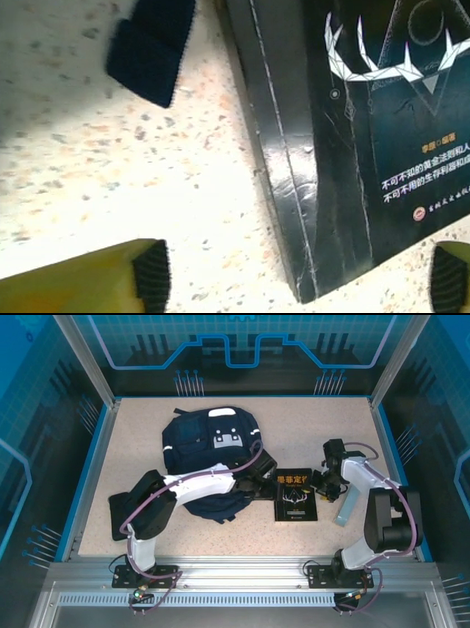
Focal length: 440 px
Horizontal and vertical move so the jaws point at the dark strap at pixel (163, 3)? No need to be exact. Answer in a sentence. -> In the wrist camera view, aligning the jaws with the dark strap at pixel (163, 3) takes a move of 4 cm to the left and 4 cm up.
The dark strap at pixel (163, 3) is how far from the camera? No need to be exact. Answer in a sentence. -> The z-distance from the camera to the dark strap at pixel (163, 3) is 13 cm.
